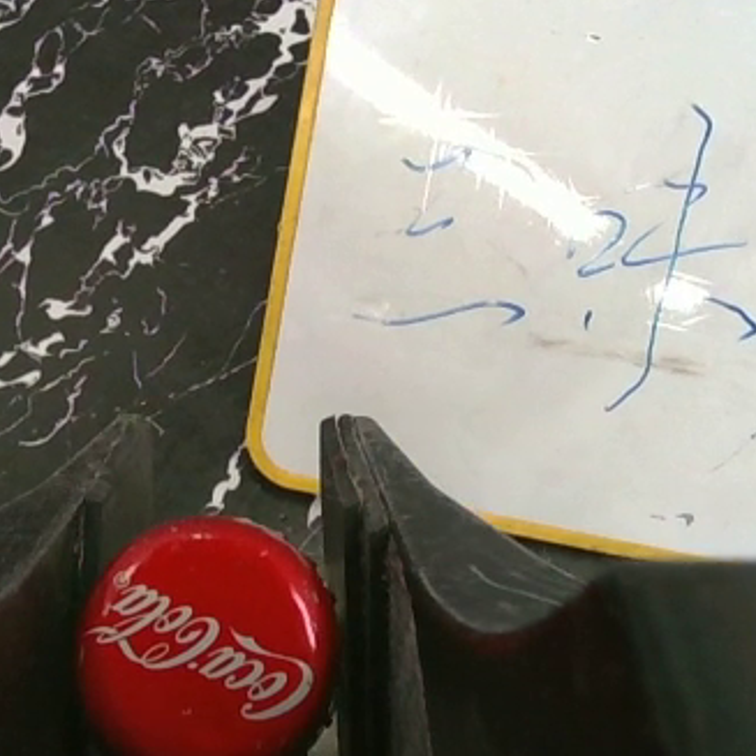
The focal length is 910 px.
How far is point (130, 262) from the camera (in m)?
0.42
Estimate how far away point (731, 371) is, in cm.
32.4
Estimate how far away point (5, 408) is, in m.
0.40
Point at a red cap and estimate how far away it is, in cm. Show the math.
Location: (209, 623)
Edges: (79, 655), (334, 655)
Apparent size = 334 - 79 = 255 px
Actual size ~ 2.5 cm
Depth = focal length * actual size / apparent size = 910 * 2.5 / 255 = 8.9 cm
